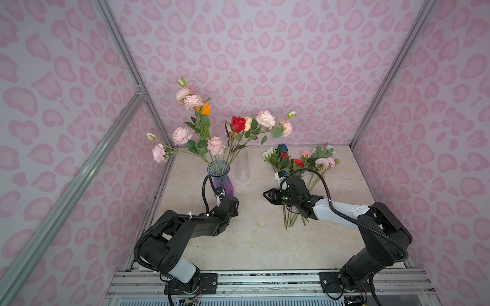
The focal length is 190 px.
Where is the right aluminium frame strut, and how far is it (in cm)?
(426, 6), 70.8 cm
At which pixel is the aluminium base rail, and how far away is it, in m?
(385, 282), 0.756 m
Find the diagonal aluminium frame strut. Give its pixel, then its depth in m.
(137, 101), 0.885 m
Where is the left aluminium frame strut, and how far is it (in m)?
(136, 69), 0.875 m
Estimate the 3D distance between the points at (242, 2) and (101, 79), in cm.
61.4
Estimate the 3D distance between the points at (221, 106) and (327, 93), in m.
0.571
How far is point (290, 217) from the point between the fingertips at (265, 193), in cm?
17.4
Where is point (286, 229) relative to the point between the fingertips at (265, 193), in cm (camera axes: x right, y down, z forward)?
9.7, 16.6, -0.3
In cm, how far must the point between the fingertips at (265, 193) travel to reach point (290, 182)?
21.0
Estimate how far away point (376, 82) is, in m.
0.952
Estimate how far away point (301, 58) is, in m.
0.879
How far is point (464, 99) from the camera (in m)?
0.628
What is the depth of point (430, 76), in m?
0.737
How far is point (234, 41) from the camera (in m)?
0.825
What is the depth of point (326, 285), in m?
0.737
